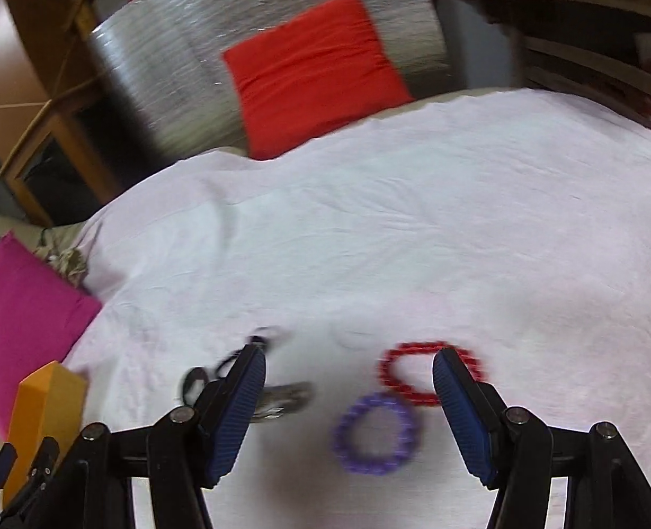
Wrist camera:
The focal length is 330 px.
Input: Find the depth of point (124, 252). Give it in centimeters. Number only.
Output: 58.3
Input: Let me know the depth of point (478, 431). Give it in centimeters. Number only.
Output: 6.9
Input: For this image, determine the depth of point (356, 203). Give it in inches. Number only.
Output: 14.9
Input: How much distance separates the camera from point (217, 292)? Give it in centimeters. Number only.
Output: 36.7
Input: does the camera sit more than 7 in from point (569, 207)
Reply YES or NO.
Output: YES
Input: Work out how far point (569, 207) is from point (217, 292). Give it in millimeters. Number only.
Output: 388
